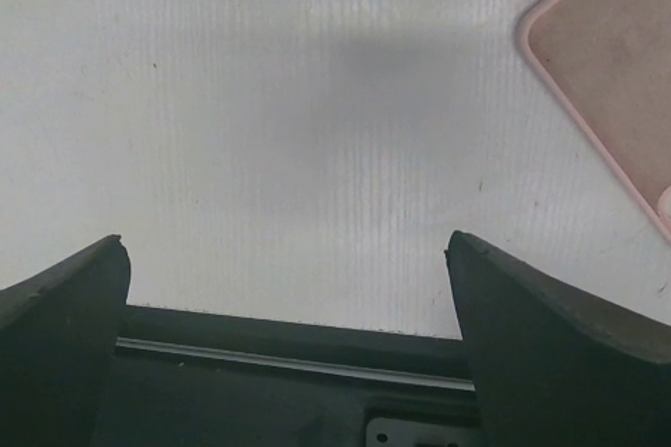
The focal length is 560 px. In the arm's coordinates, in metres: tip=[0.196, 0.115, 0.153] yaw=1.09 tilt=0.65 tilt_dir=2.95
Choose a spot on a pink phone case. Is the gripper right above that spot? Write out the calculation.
Pink phone case: pixel (636, 43)
Spot straight below the gripper: (348, 141)
Offset right in the image ≈ 0.125 m
Offset up in the image ≈ 0.050 m
Image right, in the arm's axes = (cos(yaw), sin(yaw)) = (cos(1.09), sin(1.09)) = (0.462, 0.887)
Image up, in the arm's axes = (-sin(yaw), cos(yaw)) = (-0.887, 0.462)
Move = offset right × image right + offset up × image up = 0.125 × (0.462, 0.887) + 0.050 × (-0.887, 0.462) = (0.013, 0.134) m
Goal = tip + move = (0.196, 0.115) + (0.013, 0.134) = (0.209, 0.249) m
Length of the move = √(0.013² + 0.134²) = 0.135 m
Lined up (within 0.02 m)? 0.135 ≥ 0.02, so no
